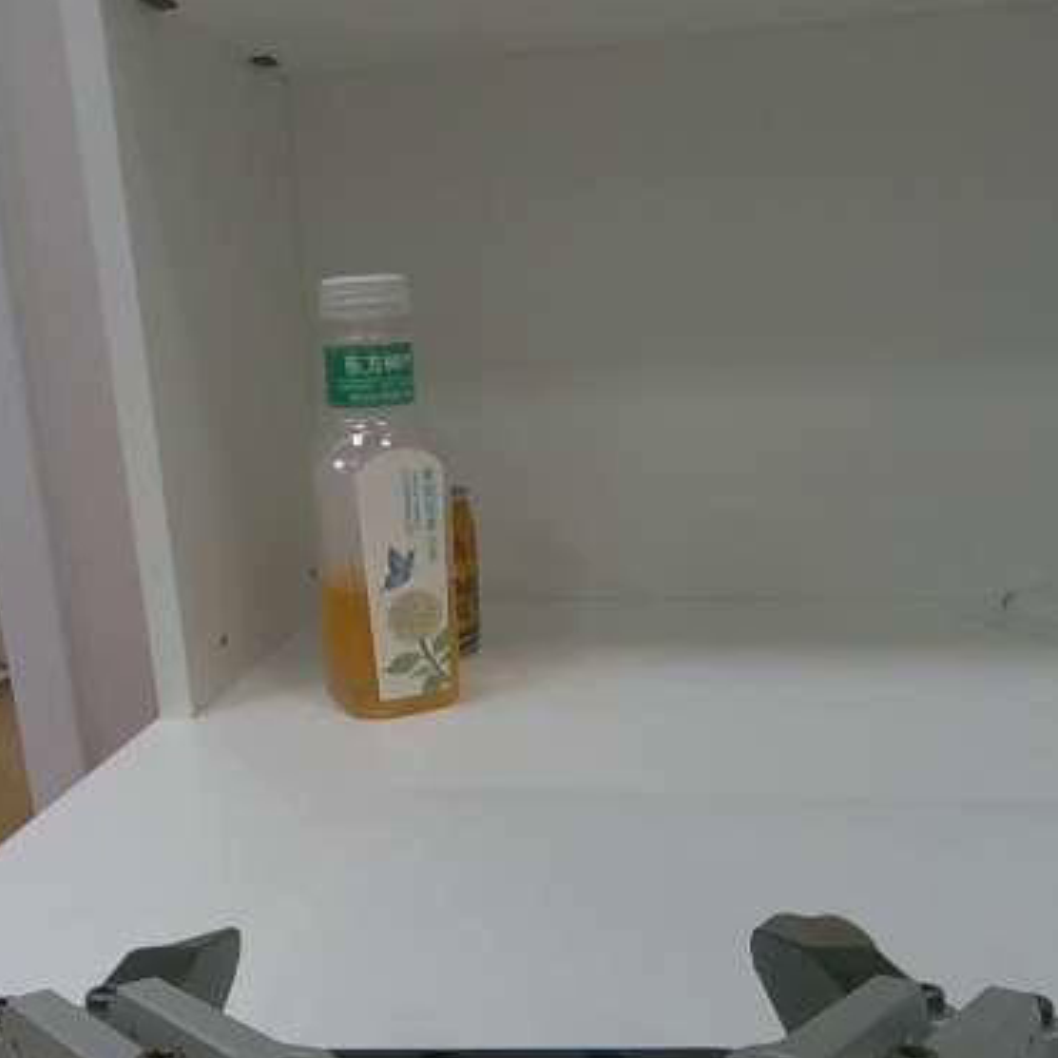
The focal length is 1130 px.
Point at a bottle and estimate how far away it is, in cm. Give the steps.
Position in the image: (383, 486)
Edge pixels: (367, 278), (394, 713)
Size in the image = √((394 − 367)² + (713 − 278)²) = 436 px
Real size ≈ 20.0 cm
Distance = focal length × real size ÷ size in the image = 1130 × 20.0 ÷ 436 = 51.8 cm
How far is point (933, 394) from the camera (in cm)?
66.3
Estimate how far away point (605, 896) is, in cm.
36.3
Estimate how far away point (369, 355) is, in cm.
50.3
